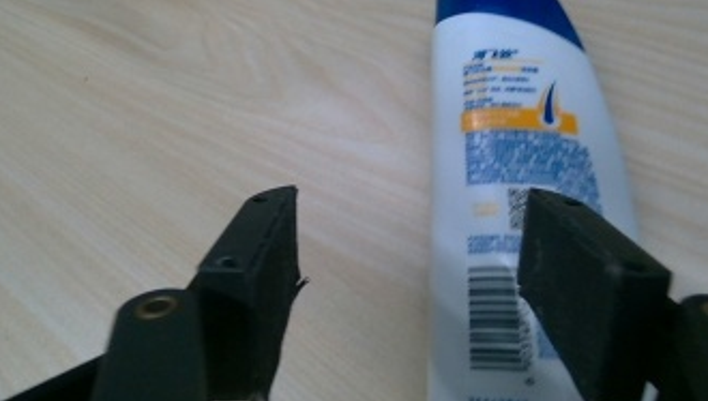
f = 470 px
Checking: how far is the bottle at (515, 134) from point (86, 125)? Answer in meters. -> 0.193 m
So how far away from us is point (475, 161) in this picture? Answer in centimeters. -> 13.5 cm
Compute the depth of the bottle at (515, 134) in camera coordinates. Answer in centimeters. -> 13.6 cm
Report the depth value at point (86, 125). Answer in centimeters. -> 22.0 cm
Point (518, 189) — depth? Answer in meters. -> 0.129 m
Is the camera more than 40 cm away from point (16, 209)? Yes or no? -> no
